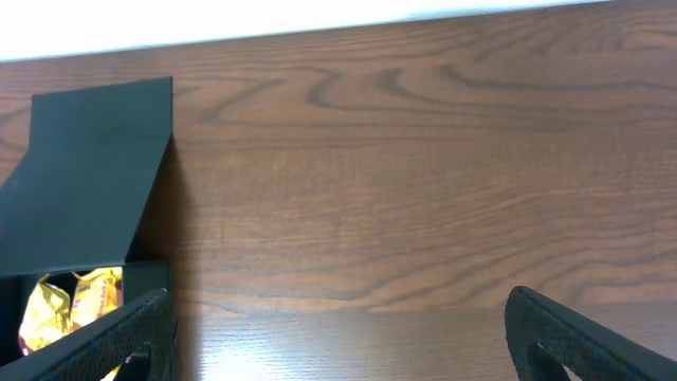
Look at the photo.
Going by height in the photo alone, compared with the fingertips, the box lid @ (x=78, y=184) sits higher.
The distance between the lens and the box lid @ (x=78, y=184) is 39.8 cm.
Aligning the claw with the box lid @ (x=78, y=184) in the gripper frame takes 30.2 cm left and 9.0 cm down.
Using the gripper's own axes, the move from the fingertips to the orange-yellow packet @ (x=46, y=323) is 32.0 cm left, 21.9 cm down and 20.5 cm forward.
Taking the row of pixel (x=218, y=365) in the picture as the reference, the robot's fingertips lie above it.
